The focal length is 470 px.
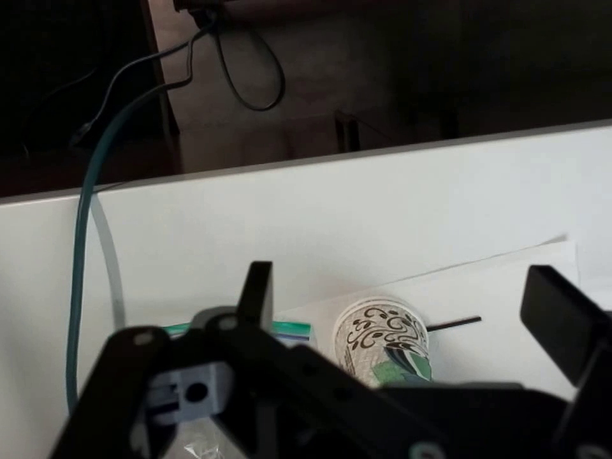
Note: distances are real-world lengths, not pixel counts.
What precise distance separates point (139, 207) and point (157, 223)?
0.77 inches

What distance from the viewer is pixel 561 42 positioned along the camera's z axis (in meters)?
1.17

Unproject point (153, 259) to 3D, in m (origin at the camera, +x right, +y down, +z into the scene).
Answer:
(-0.135, 0.026, 0.416)

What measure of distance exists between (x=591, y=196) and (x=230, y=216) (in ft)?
1.02

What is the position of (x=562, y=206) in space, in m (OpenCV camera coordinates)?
(0.223, -0.020, 0.405)

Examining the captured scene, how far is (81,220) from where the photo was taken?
0.39m

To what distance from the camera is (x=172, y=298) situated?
428 millimetres

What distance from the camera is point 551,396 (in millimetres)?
94

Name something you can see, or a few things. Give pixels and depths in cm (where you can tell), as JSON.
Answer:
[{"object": "blue-green cable", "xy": [81, 236]}, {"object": "stacked coffee cups", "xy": [380, 338], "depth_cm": 37.2}]

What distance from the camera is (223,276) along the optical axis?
422 mm

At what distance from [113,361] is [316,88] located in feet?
3.80

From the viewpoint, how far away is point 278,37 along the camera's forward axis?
1152mm

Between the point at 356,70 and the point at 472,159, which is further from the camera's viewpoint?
the point at 356,70

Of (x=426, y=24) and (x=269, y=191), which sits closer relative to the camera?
(x=269, y=191)

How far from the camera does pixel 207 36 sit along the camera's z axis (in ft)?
3.78

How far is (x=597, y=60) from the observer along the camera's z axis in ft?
3.86

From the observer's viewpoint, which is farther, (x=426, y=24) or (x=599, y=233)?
(x=426, y=24)

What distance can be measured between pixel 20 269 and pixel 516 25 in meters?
1.20
